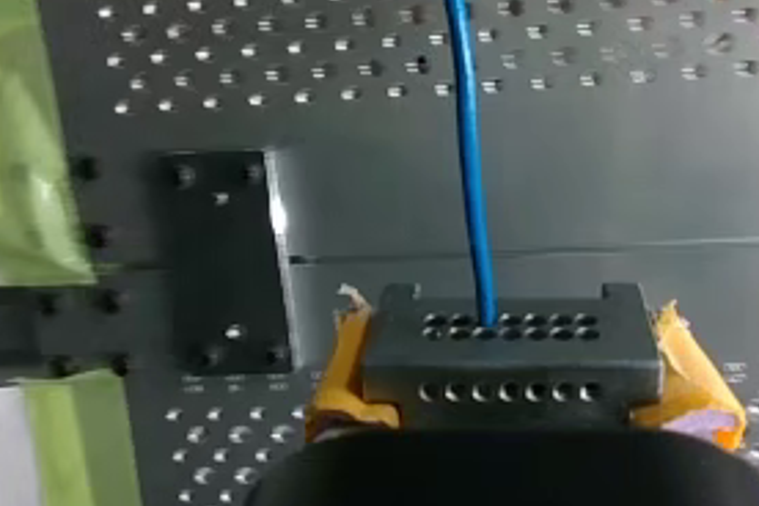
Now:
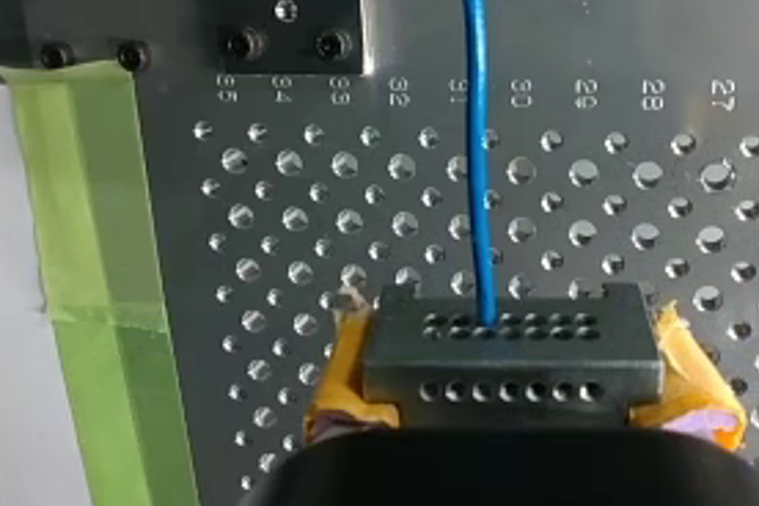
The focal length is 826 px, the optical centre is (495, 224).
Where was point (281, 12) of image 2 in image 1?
[231, 334]
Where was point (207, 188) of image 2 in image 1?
[178, 456]
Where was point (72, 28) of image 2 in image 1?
[74, 347]
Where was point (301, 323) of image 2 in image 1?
out of view
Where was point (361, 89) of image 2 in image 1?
[292, 380]
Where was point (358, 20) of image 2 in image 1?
[288, 337]
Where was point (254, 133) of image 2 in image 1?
[212, 414]
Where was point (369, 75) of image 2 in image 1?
[298, 371]
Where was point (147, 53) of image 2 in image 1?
[132, 363]
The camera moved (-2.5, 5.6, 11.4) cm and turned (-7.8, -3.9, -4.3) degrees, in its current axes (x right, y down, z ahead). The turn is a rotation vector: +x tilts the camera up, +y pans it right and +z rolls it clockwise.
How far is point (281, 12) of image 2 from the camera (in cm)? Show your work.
Match in image 1: (231, 334)
Lens distortion: small
With the camera's turn undone = (231, 334) rotated by (7.8, 3.9, 4.3) degrees = (290, 203)
Parallax in y = 203 - 12 = 191 px
Pixels from centre = 203 - 224 = -21 px
Depth = (focal length * move down - pixels from centre * move ahead) / parallax = (826 * 5.6 - (-21) * 11.4) / 191 = (4625.6 - (-239.4)) / 191 = 4865 / 191 = 25.5 cm
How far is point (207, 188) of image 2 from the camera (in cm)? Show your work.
Match in image 1: (178, 456)
Lens distortion: small
With the camera's turn undone = (178, 456) rotated by (7.8, 3.9, 4.3) degrees = (237, 314)
Parallax in y = 314 - 188 = 126 px
Pixels from centre = 314 - 224 = 90 px
Depth = (focal length * move down - pixels from centre * move ahead) / parallax = (826 * 5.6 - 90 * 11.4) / 126 = (4625.6 - 1026) / 126 = 3599.6 / 126 = 28.6 cm
